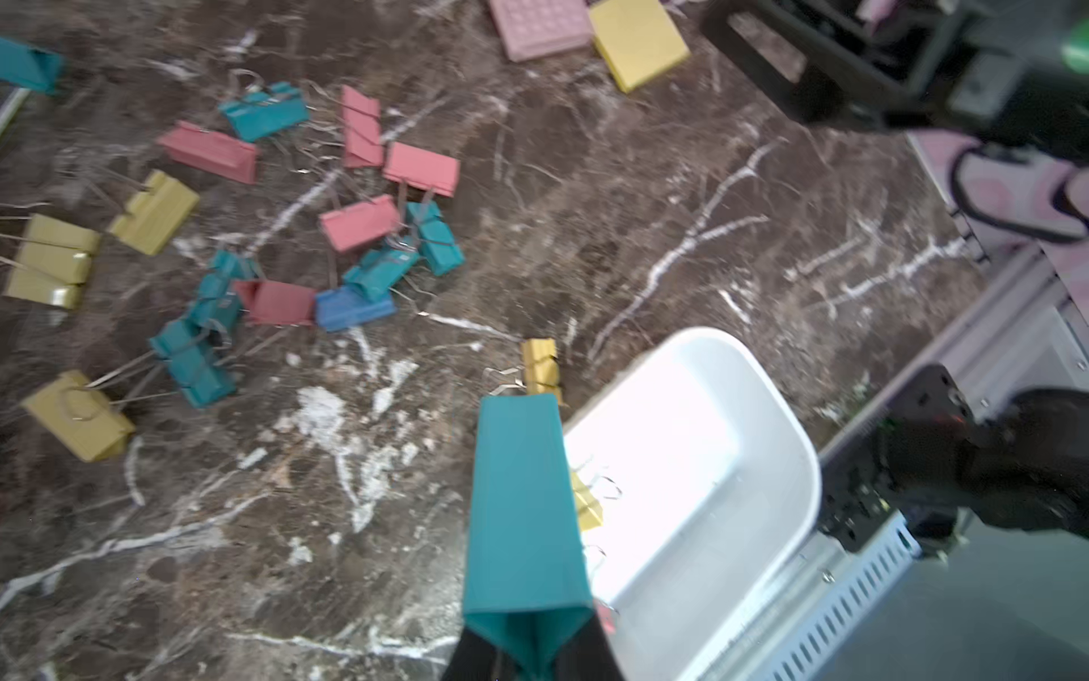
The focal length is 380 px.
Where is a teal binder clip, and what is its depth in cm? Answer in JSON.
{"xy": [527, 601], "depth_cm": 6.7}
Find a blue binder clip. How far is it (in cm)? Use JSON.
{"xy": [270, 109], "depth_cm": 27.5}
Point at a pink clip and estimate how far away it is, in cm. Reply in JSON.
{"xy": [198, 147], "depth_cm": 26.4}
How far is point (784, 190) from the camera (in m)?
0.379
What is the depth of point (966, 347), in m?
0.405
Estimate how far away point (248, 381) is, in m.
0.271
